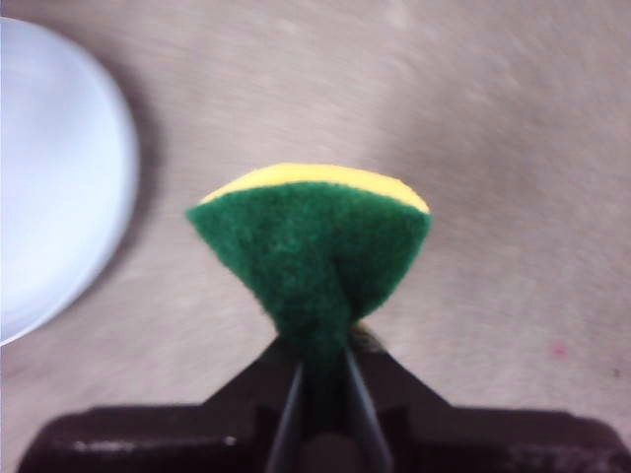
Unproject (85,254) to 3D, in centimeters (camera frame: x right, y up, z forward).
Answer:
(-13.7, -1.1, 25.8)

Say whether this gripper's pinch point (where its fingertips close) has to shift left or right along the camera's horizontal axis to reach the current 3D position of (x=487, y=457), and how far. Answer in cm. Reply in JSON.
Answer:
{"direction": "right", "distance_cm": 2.0}

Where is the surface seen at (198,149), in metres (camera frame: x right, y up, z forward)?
(-0.079, 0.055, 0.282)

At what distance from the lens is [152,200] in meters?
0.28

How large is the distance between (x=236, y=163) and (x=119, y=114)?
0.233 ft

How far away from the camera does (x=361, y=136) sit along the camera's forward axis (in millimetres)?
287

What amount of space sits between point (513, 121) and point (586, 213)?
7.5cm

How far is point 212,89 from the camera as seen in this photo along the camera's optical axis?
289 mm

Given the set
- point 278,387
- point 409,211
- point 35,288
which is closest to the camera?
point 278,387

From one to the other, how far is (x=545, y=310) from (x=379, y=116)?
0.525ft

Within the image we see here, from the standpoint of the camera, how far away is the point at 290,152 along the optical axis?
284 millimetres

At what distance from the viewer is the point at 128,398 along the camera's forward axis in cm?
25.7

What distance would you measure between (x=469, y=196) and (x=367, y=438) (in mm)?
229

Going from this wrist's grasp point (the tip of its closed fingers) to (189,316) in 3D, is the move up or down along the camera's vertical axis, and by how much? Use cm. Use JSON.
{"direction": "down", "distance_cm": 2.3}

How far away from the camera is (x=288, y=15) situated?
30.0cm

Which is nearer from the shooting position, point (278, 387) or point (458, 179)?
point (278, 387)

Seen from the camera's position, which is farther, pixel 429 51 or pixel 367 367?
pixel 429 51

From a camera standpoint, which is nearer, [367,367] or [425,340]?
[367,367]

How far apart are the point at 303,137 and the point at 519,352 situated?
0.19m

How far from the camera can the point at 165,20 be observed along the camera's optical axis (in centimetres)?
29.6

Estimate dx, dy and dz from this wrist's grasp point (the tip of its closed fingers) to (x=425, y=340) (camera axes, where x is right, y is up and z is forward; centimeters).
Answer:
(6.2, -3.8, 13.5)

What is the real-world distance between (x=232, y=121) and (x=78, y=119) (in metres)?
0.09

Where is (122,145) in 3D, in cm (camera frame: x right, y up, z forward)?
(-11.6, 5.2, 25.8)

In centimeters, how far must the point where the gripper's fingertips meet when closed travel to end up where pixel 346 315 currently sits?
3.1

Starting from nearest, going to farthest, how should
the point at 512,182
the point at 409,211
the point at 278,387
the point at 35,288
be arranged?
the point at 278,387 → the point at 409,211 → the point at 35,288 → the point at 512,182

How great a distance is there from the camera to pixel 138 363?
261 millimetres

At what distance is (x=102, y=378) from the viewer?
0.26m
